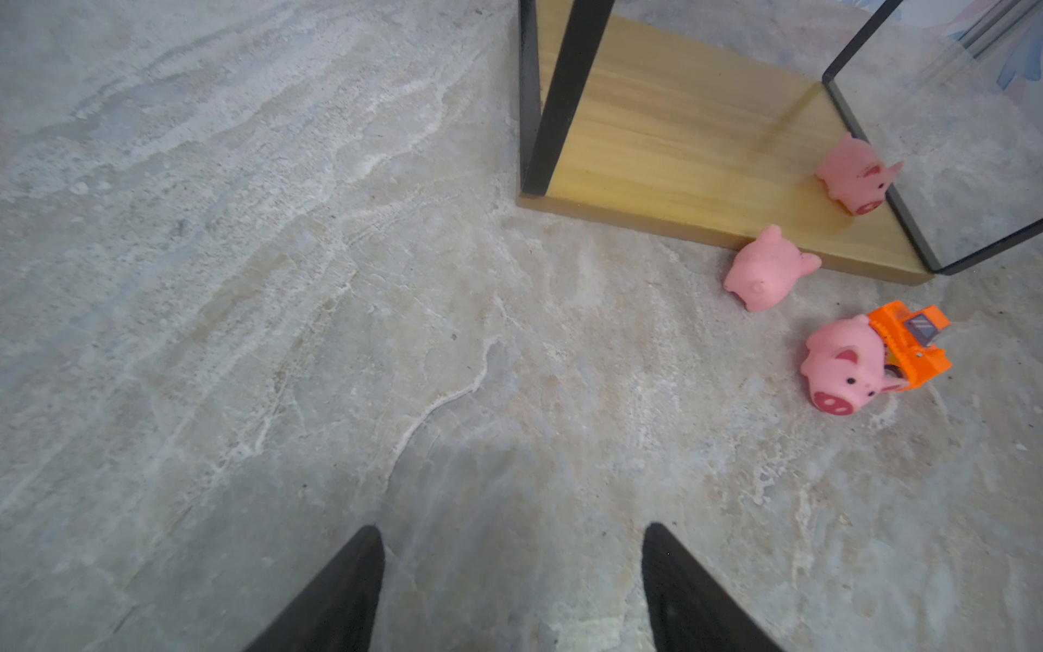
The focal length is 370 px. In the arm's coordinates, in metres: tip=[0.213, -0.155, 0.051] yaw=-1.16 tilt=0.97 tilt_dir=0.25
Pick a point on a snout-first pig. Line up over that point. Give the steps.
Snout-first pig: pixel (769, 265)
Where the gripper would land: (483, 544)
Error right in the picture ≈ 0.143 m
Error up in the picture ≈ 0.119 m
Picture right, in the arm's axes = (cos(yaw), sin(yaw)) = (cos(-1.16), sin(-1.16)) = (0.399, -0.917)
Picture up, in the arm's axes = (-sin(yaw), cos(yaw)) = (0.917, 0.399)
Move = error right * picture right + error up * picture up = 0.143 * (0.399, -0.917) + 0.119 * (0.917, 0.399) = (0.166, -0.084) m
Target = tip + move = (0.213, -0.155) + (0.166, -0.084) = (0.379, -0.239) m
Distance to move = sqrt(0.166^2 + (-0.084)^2) = 0.186 m
Lined up to begin with (within 0.02 m)? 0.186 >= 0.02, so no
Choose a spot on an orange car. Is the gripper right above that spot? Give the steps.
Orange car: pixel (907, 329)
Where the gripper would land: (483, 544)
Error right in the picture ≈ 0.223 m
Error up in the picture ≈ 0.093 m
Picture right, in the arm's axes = (cos(yaw), sin(yaw)) = (cos(-1.16), sin(-1.16)) = (0.399, -0.917)
Picture up, in the arm's axes = (-sin(yaw), cos(yaw)) = (0.917, 0.399)
Move = error right * picture right + error up * picture up = 0.223 * (0.399, -0.917) + 0.093 * (0.917, 0.399) = (0.174, -0.167) m
Target = tip + move = (0.213, -0.155) + (0.174, -0.167) = (0.387, -0.322) m
Distance to move = sqrt(0.174^2 + (-0.167)^2) = 0.241 m
Lined up (within 0.02 m)? 0.241 >= 0.02, so no
